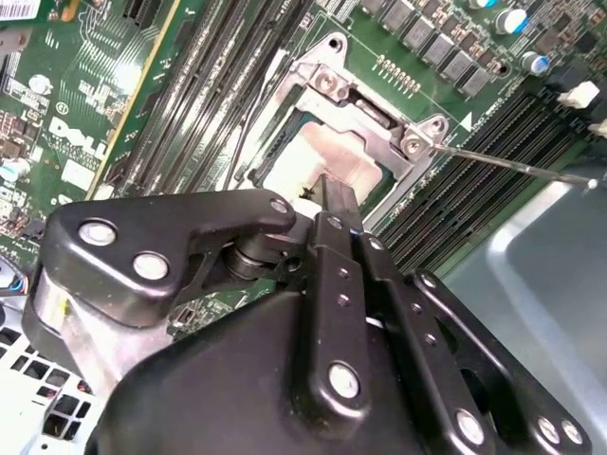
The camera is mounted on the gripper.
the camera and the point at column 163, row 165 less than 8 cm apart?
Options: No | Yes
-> No
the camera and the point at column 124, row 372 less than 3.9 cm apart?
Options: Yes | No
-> No
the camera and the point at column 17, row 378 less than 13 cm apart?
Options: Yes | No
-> No
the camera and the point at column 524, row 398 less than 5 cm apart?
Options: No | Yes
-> No
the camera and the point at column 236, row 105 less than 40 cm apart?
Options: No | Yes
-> Yes
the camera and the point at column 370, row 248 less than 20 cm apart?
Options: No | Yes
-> Yes
